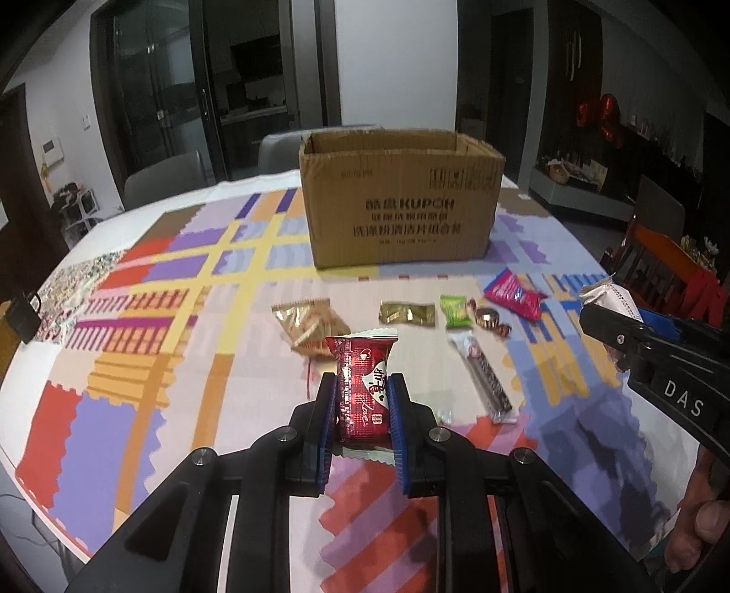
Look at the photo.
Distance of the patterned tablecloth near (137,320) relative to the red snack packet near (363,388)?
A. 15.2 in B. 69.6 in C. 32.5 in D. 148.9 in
A. 15.2 in

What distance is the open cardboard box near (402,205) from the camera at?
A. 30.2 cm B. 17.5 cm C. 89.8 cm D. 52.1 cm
A. 30.2 cm

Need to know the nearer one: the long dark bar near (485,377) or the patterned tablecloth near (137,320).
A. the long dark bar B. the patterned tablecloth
A. the long dark bar

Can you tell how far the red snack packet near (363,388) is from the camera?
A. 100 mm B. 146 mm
A. 100 mm

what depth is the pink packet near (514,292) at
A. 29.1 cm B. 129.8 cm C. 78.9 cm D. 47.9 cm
A. 29.1 cm

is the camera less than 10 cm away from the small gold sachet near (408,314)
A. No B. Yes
A. No

